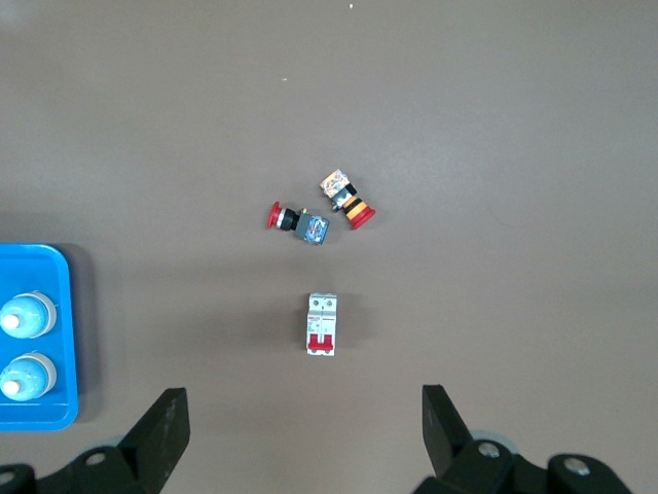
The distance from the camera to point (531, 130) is 52.8 cm.
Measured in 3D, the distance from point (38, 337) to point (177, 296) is 21.1 cm.
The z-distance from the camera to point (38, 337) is 56.5 cm.
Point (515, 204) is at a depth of 53.8 cm.
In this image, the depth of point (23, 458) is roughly 58.9 cm.
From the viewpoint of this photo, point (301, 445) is 57.9 cm away.
